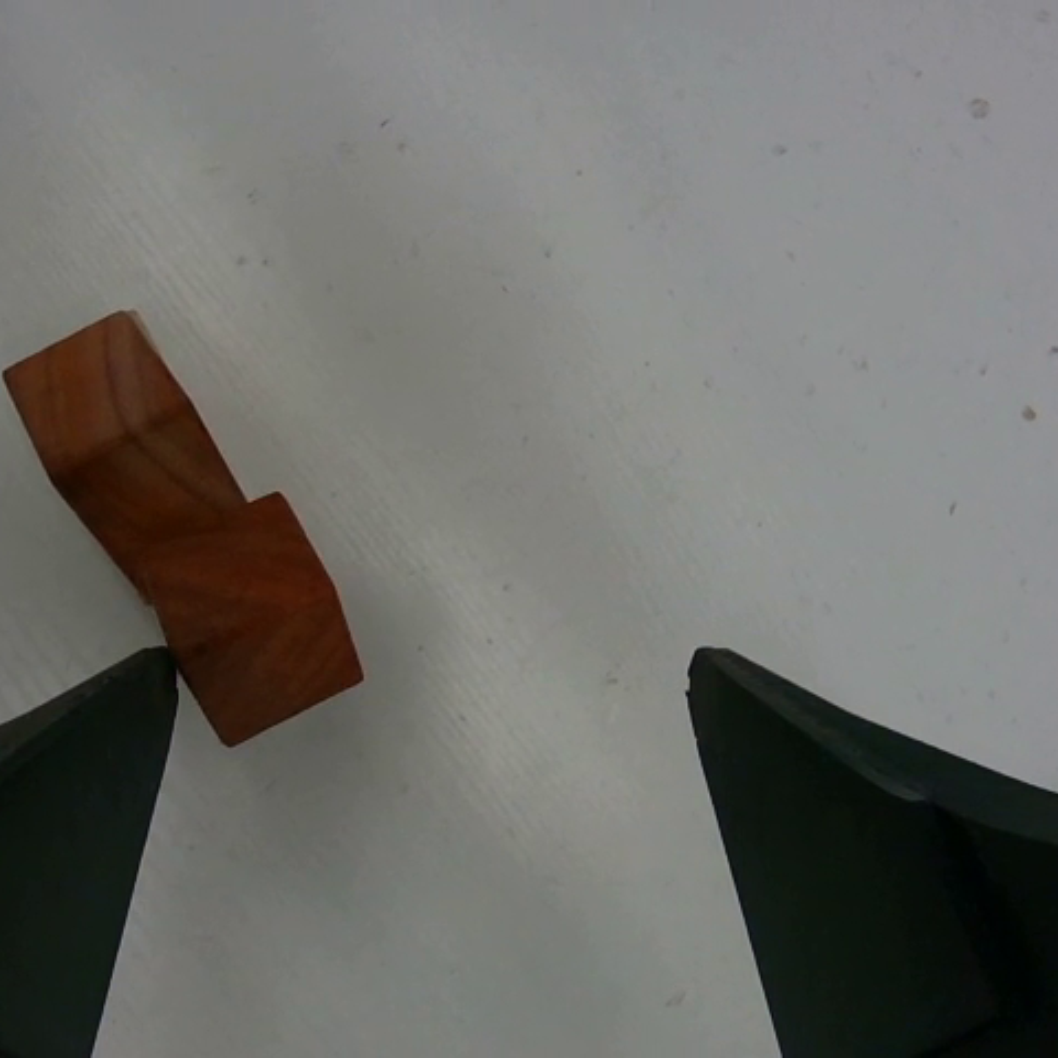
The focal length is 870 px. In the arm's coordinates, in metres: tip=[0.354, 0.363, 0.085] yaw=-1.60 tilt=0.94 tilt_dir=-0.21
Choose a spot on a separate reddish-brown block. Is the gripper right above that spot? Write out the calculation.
Separate reddish-brown block: pixel (241, 589)
Spot straight below the gripper: (359, 622)
Error right in the picture ≈ -0.033 m
Error up in the picture ≈ 0.010 m
Picture right, in the arm's axes = (cos(yaw), sin(yaw)) = (cos(-1.60), sin(-1.60)) = (-0.029, -1.000)
Picture up, in the arm's axes = (-sin(yaw), cos(yaw)) = (1.000, -0.029)
Move = error right × picture right + error up × picture up = -0.033 × (-0.029, -1.000) + 0.010 × (1.000, -0.029) = (0.011, 0.033) m
New position = tip + move = (0.354, 0.363) + (0.011, 0.033) = (0.365, 0.396) m
Distance to move = √(0.011² + 0.033²) = 0.035 m
Lined up (within 0.02 m)? 0.035 ≥ 0.02, so no
